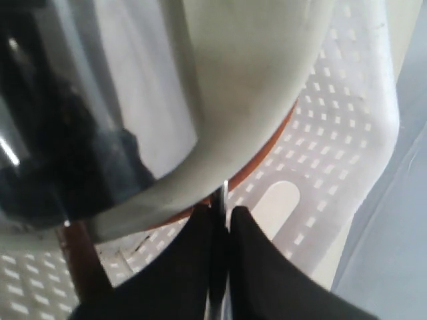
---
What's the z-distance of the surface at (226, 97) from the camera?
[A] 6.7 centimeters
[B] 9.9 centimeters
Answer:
[B] 9.9 centimeters
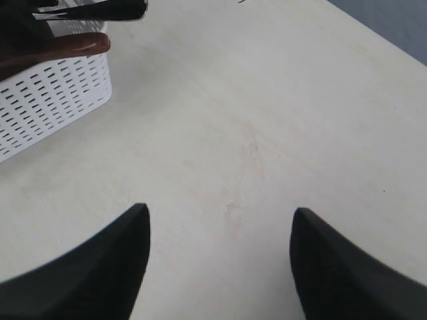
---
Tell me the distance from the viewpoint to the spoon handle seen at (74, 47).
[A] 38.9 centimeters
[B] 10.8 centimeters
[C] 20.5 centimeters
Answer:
[C] 20.5 centimeters
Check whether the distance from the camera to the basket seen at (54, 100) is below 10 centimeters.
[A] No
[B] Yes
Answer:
[A] No
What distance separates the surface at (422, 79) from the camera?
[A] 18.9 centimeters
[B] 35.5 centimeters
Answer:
[B] 35.5 centimeters
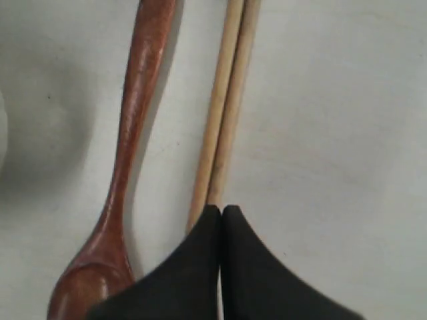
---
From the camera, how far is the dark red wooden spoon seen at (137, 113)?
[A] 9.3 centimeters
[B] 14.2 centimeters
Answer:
[B] 14.2 centimeters
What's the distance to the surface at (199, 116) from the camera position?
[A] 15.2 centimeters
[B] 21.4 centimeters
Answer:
[A] 15.2 centimeters
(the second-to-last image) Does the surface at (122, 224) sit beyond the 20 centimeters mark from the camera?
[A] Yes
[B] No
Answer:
[B] No
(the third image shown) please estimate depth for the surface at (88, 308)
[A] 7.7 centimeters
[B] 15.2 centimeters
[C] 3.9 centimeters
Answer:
[B] 15.2 centimeters
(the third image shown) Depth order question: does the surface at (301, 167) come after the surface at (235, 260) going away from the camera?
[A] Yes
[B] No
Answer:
[A] Yes
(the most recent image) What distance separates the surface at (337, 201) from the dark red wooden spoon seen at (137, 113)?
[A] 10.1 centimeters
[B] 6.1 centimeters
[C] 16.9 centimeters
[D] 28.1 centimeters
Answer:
[A] 10.1 centimeters
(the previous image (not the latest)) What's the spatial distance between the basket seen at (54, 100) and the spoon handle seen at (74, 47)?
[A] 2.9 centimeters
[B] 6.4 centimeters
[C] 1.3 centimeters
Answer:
[B] 6.4 centimeters
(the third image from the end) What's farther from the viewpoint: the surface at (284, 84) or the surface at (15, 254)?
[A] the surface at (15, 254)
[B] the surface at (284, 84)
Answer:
[A] the surface at (15, 254)
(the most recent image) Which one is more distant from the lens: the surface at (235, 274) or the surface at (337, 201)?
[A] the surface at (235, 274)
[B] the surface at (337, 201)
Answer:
[B] the surface at (337, 201)
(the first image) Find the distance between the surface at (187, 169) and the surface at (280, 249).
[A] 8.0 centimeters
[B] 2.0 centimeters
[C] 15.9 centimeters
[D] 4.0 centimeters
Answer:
[A] 8.0 centimeters
